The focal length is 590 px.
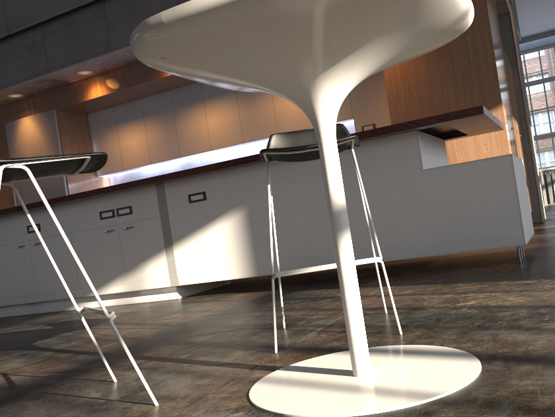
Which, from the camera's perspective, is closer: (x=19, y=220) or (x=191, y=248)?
(x=191, y=248)

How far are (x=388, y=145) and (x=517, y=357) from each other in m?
2.40

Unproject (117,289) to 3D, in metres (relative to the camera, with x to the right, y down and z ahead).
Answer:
(-1.31, 0.66, 4.85)

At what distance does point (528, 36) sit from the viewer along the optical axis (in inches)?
530

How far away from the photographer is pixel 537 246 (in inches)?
170

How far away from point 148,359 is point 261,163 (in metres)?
2.13

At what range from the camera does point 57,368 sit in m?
2.44

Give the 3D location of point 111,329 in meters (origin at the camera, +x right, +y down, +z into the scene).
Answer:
(-0.95, 0.70, 3.39)

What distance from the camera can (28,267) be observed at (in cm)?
530

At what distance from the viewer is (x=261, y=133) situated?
7.20 m

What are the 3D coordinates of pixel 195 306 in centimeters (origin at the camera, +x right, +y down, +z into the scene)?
(-54, 65, 390)

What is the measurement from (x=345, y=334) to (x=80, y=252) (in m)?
3.42

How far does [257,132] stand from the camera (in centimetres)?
722

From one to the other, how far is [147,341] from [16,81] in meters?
5.95

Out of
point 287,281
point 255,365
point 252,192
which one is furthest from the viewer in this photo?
point 287,281

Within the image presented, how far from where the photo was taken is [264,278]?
210 inches

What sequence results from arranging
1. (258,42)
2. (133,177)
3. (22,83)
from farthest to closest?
(133,177) → (22,83) → (258,42)

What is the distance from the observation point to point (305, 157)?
89.8 inches

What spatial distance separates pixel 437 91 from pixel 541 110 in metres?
9.33

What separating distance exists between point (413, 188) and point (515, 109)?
13.2 feet

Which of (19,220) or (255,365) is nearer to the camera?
(255,365)

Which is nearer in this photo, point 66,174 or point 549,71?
point 66,174

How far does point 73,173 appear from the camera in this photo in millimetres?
1847
